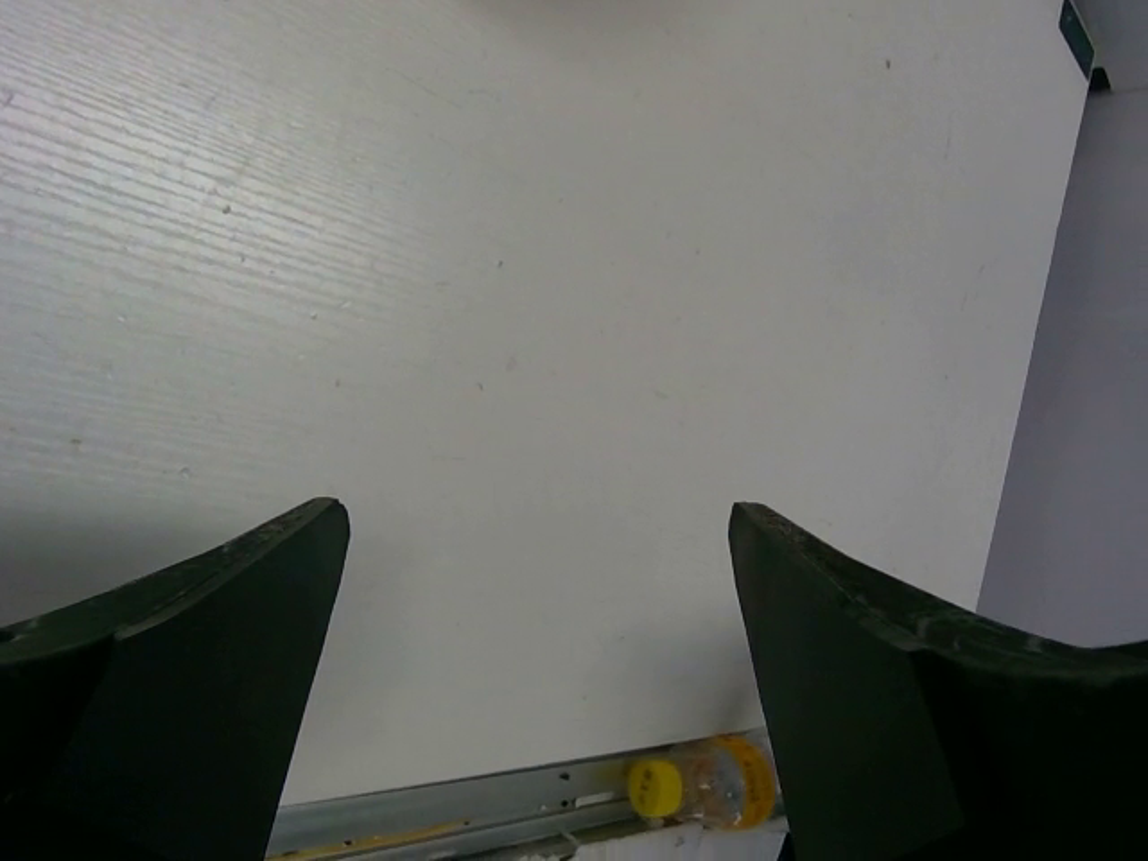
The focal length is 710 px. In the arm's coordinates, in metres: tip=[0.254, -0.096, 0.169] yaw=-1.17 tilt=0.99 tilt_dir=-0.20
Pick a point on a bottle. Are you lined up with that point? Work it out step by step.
Bottle: at (714, 781)
Going straight down, the gripper lands at: (282, 441)
Offset right in the image ≈ 0.250 m
Offset up in the image ≈ -0.234 m
Image right, in the arm's axes = (cos(yaw), sin(yaw)) = (cos(-1.17), sin(-1.17)) = (0.390, -0.921)
Image up, in the arm's axes = (-sin(yaw), cos(yaw)) = (0.921, 0.390)
Move = offset right × image right + offset up × image up = 0.250 × (0.390, -0.921) + (-0.234) × (0.921, 0.390) = (-0.118, -0.322) m
New position = tip + move = (0.254, -0.096) + (-0.118, -0.322) = (0.136, -0.418) m
Distance to move = √((-0.118)² + (-0.322)²) = 0.343 m
Lined up (within 0.02 m)? 0.343 ≥ 0.02, so no
